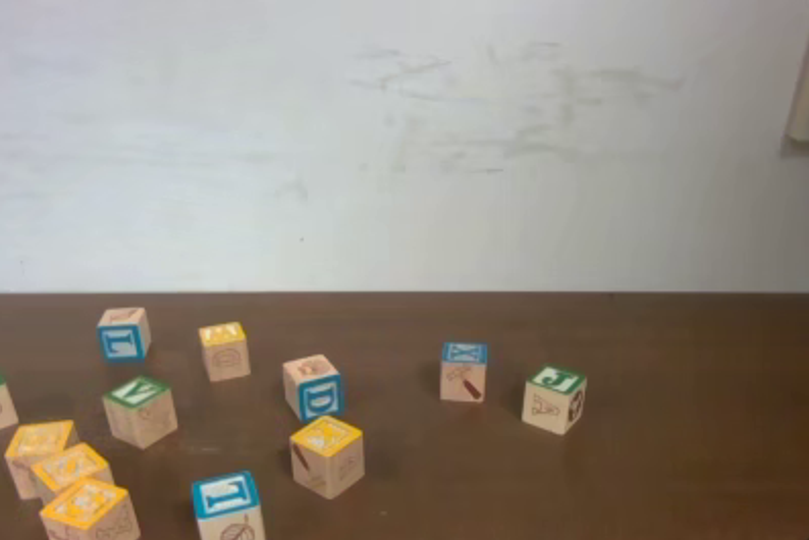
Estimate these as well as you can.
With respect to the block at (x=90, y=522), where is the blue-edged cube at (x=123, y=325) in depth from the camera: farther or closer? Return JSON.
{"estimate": "farther"}
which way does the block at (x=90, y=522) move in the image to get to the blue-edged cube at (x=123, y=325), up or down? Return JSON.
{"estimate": "up"}
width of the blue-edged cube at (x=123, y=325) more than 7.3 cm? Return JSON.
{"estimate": false}
